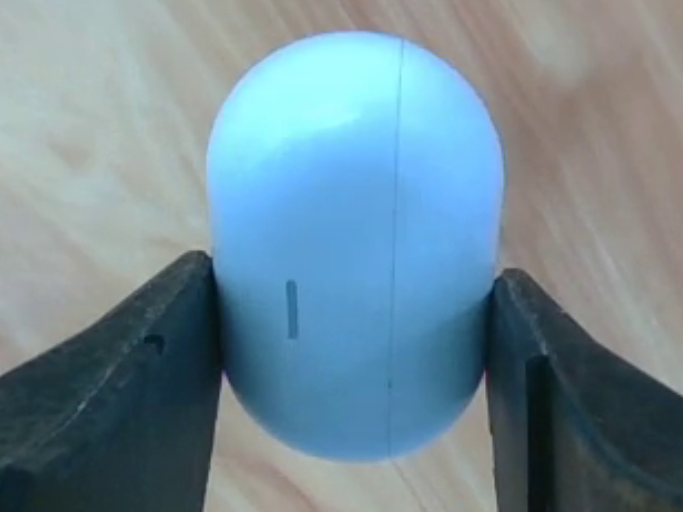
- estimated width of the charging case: 0.039 m
